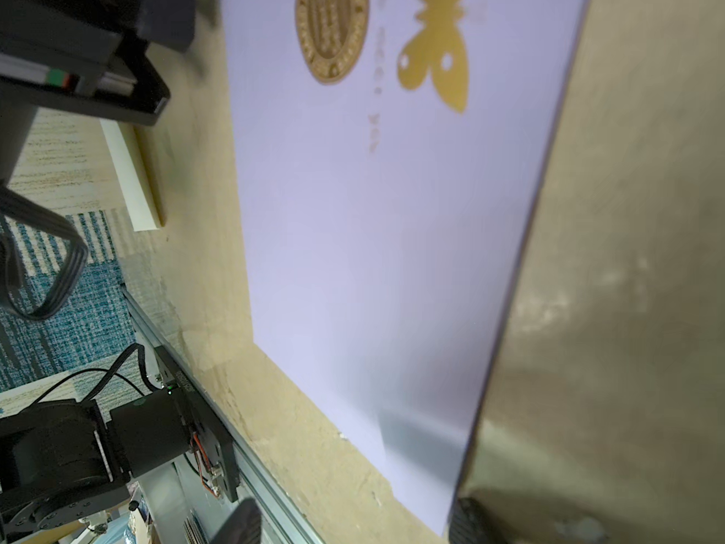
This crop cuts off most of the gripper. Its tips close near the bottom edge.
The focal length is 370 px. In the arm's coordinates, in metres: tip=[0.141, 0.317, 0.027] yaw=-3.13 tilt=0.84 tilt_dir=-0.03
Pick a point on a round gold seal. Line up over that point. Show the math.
Round gold seal: pixel (329, 7)
Where the gripper would land: (415, 478)
Error right in the image: about -0.031 m
Error up in the image: about 0.108 m
Image right, in the arm's axes = (cos(yaw), sin(yaw)) = (cos(-3.13), sin(-3.13)) = (-1.000, -0.012)
Image up, in the arm's axes = (-sin(yaw), cos(yaw)) = (0.012, -1.000)
Move = error right * image right + error up * image up = -0.031 * (-1.000, -0.012) + 0.108 * (0.012, -1.000) = (0.032, -0.108) m
Target = tip + move = (0.141, 0.317) + (0.032, -0.108) = (0.173, 0.209) m
Distance to move = sqrt(0.032^2 + (-0.108)^2) = 0.113 m
Lined up before the move (within 0.02 m)? 0.113 >= 0.02, so no
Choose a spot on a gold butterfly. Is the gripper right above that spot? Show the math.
Gold butterfly: pixel (436, 50)
Where the gripper would land: (415, 478)
Error right in the image: about -0.001 m
Error up in the image: about 0.098 m
Image right, in the arm's axes = (cos(yaw), sin(yaw)) = (cos(-3.13), sin(-3.13)) = (-1.000, -0.012)
Image up, in the arm's axes = (-sin(yaw), cos(yaw)) = (0.012, -1.000)
Move = error right * image right + error up * image up = -0.001 * (-1.000, -0.012) + 0.098 * (0.012, -1.000) = (0.002, -0.098) m
Target = tip + move = (0.141, 0.317) + (0.002, -0.098) = (0.143, 0.219) m
Distance to move = sqrt(0.002^2 + (-0.098)^2) = 0.098 m
Lined up (within 0.02 m)? 0.098 >= 0.02, so no
